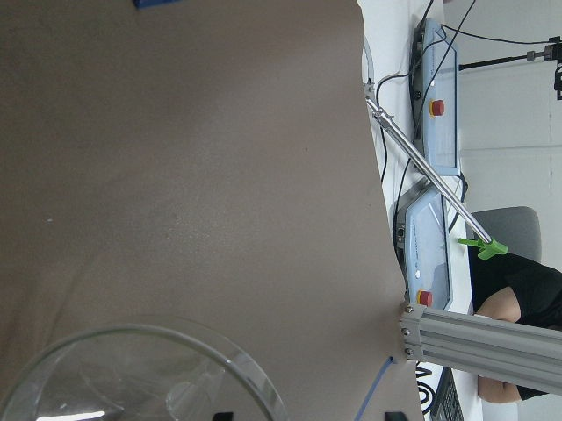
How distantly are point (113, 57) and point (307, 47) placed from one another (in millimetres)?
163

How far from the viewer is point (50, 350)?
168 mm

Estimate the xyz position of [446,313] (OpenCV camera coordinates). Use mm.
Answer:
(184, 113, 452)

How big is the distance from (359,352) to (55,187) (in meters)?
0.32

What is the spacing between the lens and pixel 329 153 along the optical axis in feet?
1.11

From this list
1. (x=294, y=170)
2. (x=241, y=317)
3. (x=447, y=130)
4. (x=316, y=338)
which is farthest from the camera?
(x=447, y=130)

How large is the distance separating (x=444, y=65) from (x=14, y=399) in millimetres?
865

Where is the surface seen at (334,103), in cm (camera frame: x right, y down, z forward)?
(4.4, -9.1, 34.0)

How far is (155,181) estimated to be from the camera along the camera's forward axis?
20.9 centimetres

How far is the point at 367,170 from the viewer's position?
39.2cm

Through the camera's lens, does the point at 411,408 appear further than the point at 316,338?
Yes

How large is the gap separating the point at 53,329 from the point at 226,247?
0.10 metres

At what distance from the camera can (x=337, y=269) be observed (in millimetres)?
357

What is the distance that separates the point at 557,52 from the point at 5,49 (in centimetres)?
110.1

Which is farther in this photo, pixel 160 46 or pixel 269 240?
pixel 269 240

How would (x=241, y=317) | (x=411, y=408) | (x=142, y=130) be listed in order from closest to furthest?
(x=142, y=130)
(x=241, y=317)
(x=411, y=408)

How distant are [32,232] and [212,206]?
9.8 cm

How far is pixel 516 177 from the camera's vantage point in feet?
6.68

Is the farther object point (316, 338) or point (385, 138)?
point (385, 138)

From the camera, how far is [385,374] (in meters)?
0.45

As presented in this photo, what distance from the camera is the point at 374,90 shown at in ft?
1.94

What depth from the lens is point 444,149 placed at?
0.83 metres

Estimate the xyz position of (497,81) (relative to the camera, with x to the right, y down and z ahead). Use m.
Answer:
(1.037, -0.629, 1.949)
